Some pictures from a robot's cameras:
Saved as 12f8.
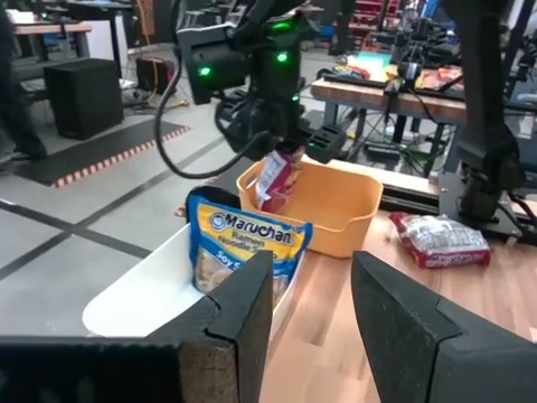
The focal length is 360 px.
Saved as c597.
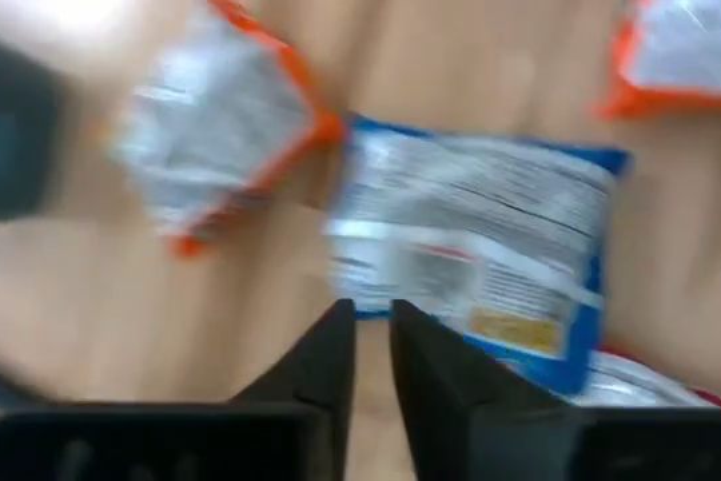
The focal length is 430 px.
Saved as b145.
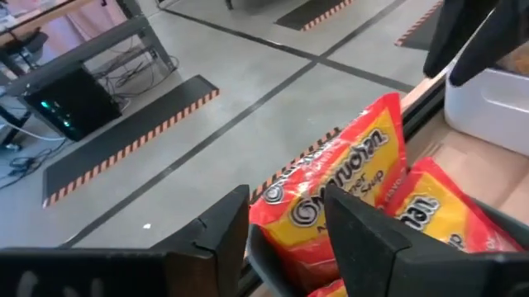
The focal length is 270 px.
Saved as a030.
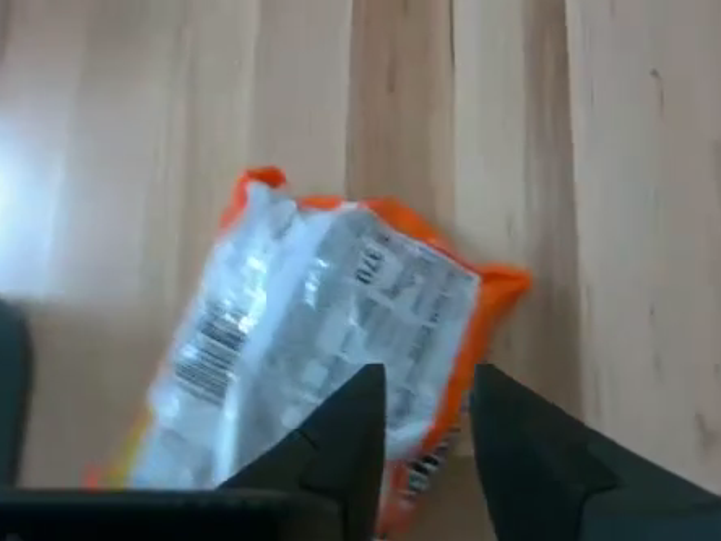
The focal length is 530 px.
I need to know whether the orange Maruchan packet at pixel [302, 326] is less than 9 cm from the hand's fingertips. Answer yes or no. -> Yes.
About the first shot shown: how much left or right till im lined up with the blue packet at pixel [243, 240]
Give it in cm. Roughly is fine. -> Left 6 cm.
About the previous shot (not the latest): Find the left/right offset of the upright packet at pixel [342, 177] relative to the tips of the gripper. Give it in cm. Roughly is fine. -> Right 4 cm.
